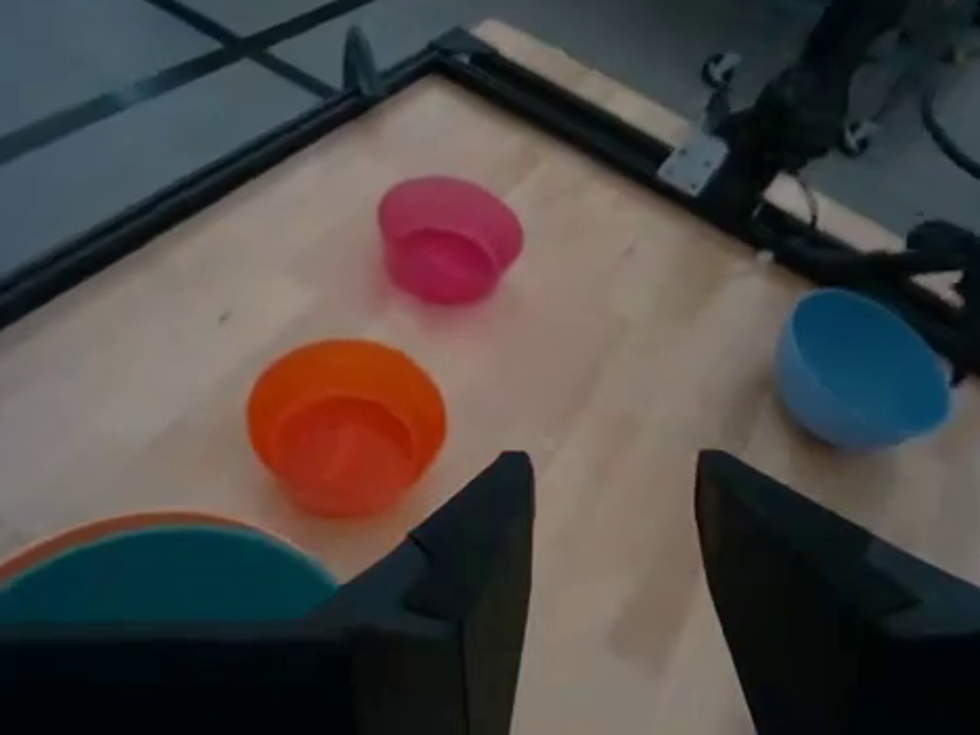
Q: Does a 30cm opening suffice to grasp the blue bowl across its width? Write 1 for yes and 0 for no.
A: 1
